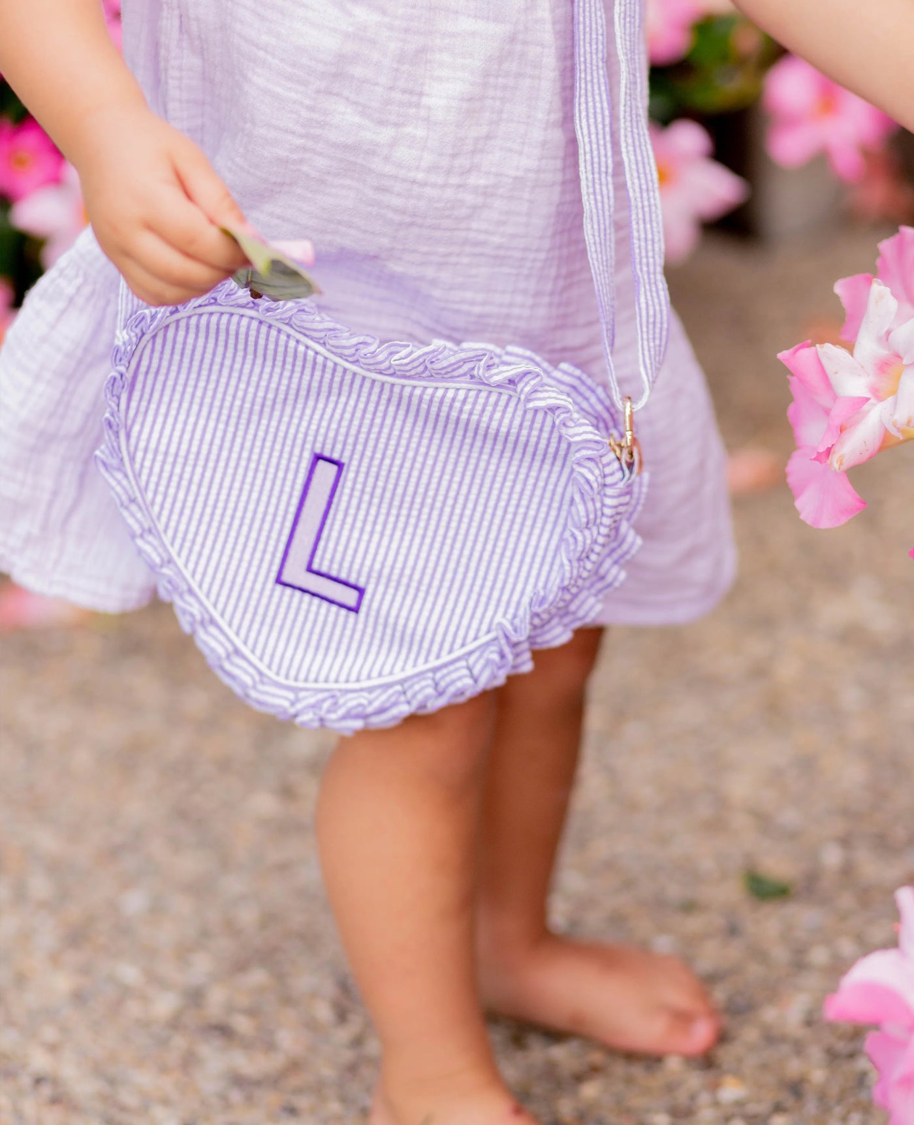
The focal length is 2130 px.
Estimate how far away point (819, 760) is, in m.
1.454
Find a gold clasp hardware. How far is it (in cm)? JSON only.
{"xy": [627, 441], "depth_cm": 95.2}
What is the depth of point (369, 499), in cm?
97.4
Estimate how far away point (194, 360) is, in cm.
96.9
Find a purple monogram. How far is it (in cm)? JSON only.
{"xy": [311, 539], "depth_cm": 97.5}
